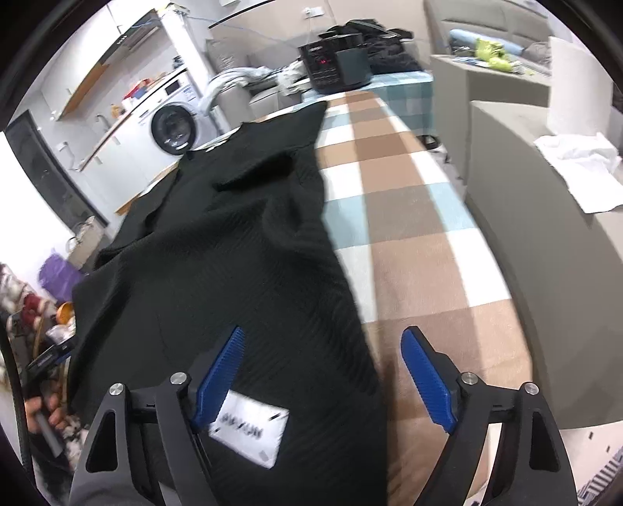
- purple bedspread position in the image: can't see any purple bedspread
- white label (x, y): (x=249, y=432)
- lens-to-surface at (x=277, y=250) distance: 7.2 inches
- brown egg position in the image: no brown egg in this image
